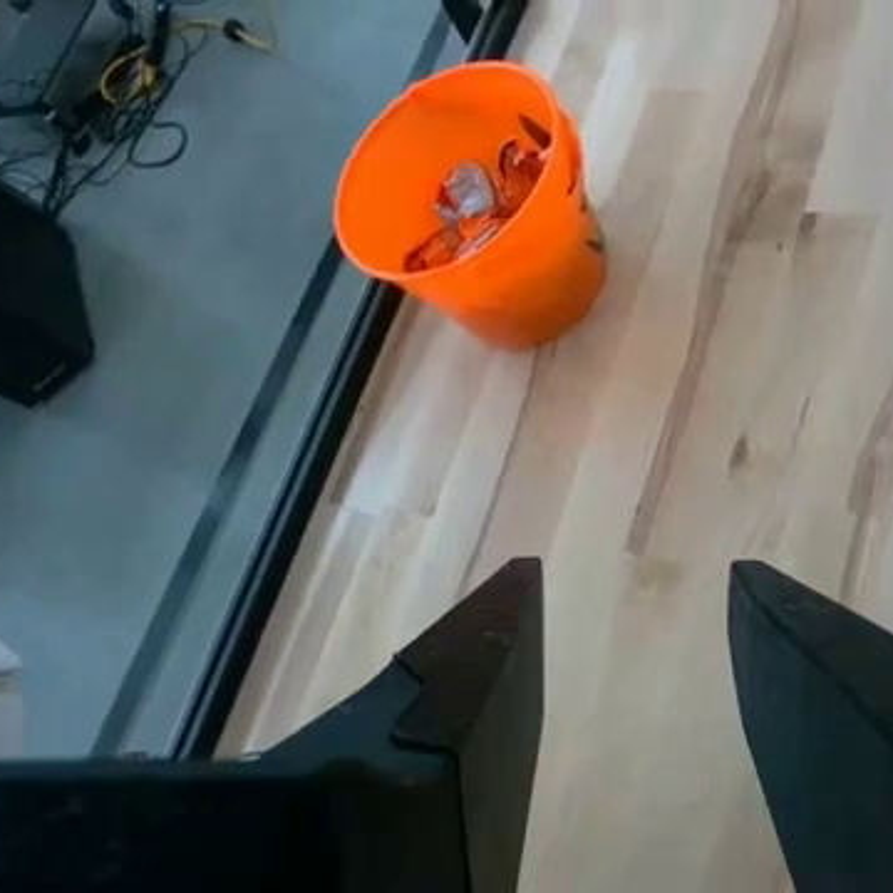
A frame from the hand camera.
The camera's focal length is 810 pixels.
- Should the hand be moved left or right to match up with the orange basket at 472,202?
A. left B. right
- A
